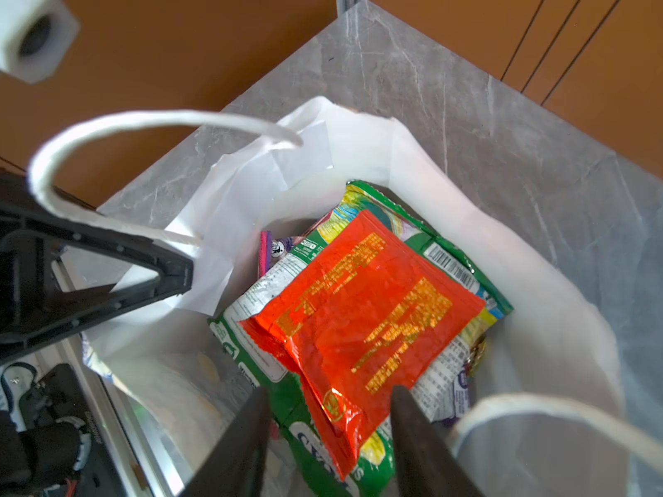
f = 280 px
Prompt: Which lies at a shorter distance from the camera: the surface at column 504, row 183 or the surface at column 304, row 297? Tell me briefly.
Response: Closer: the surface at column 304, row 297

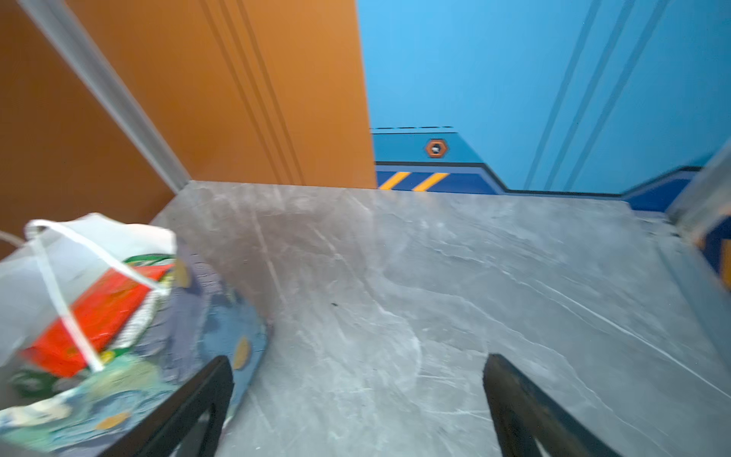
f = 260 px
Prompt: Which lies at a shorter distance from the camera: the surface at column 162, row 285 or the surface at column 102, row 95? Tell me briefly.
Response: Closer: the surface at column 162, row 285

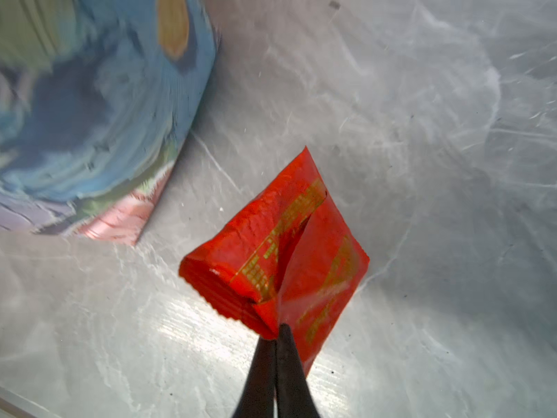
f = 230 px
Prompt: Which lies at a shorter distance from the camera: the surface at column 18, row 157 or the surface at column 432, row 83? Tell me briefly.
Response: Closer: the surface at column 18, row 157

